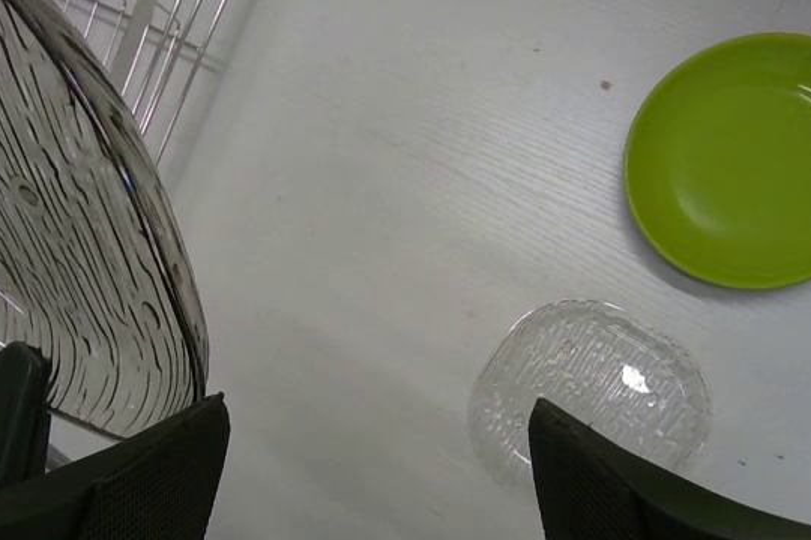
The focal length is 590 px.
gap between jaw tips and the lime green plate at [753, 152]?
Roughly 340 millimeters.

